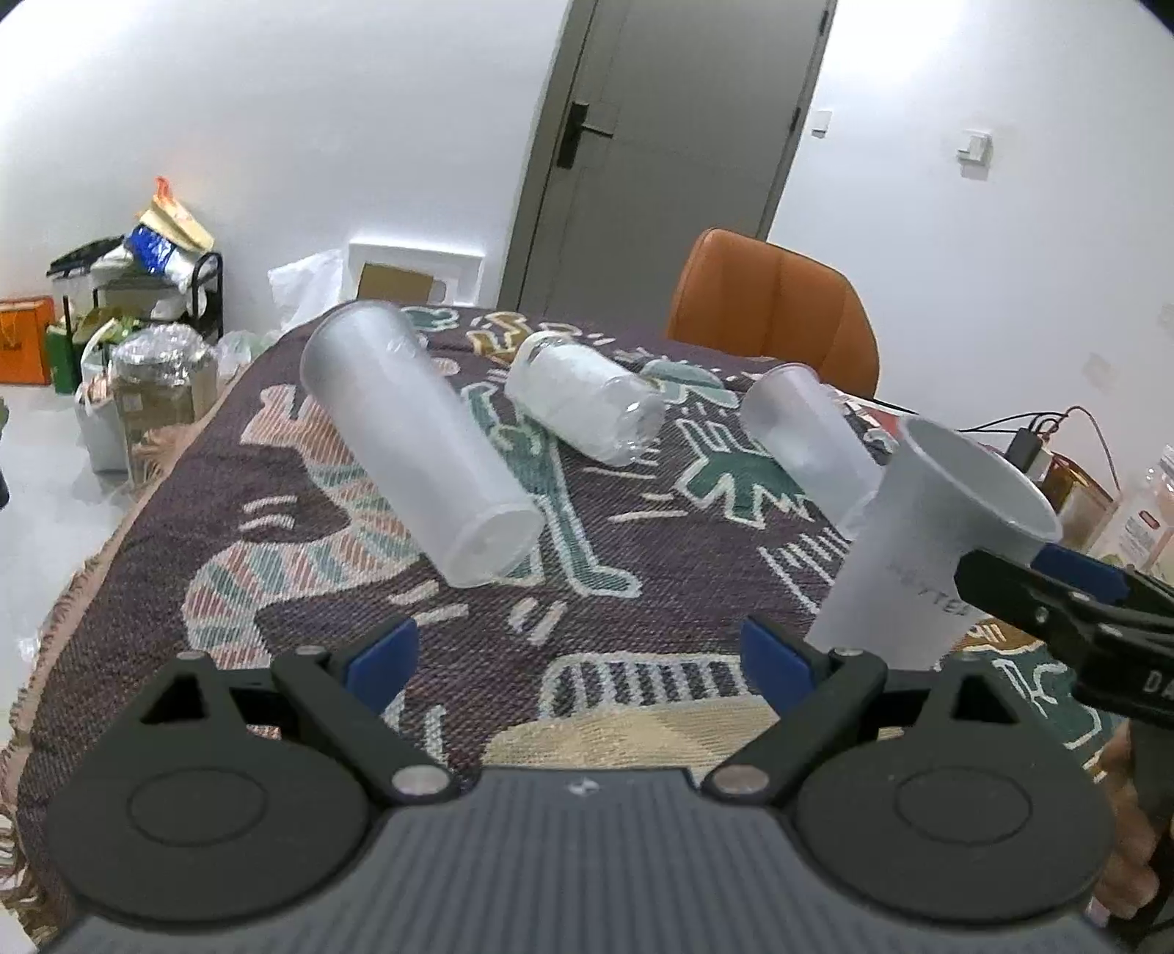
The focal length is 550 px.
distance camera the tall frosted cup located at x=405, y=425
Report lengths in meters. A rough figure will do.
The camera is 0.27 meters from the tall frosted cup located at x=405, y=425.

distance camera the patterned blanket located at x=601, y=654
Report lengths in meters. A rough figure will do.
The camera is 0.25 meters from the patterned blanket located at x=601, y=654.

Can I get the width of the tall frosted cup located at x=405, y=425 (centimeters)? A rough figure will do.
Around 6 centimeters across.

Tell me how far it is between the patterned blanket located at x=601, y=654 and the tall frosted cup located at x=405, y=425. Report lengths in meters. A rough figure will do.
Best guess: 0.15 meters.

